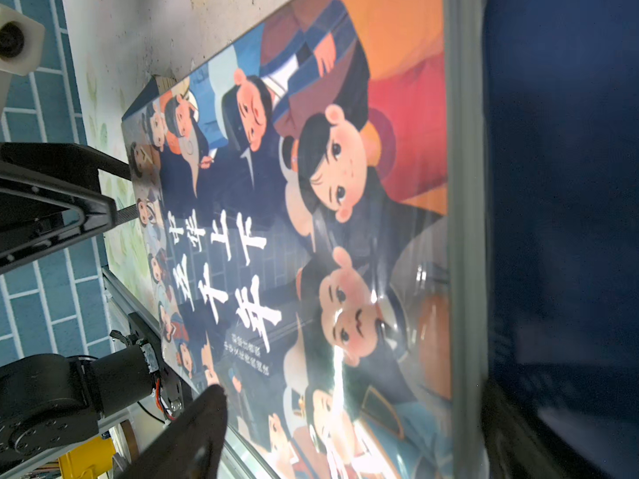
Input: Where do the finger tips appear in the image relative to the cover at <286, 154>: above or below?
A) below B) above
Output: A
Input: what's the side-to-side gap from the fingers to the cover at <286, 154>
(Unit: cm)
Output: Left by 2.0 cm
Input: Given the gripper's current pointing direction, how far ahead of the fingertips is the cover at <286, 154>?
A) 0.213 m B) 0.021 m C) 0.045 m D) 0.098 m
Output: C
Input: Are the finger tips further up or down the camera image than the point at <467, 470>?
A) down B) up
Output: B
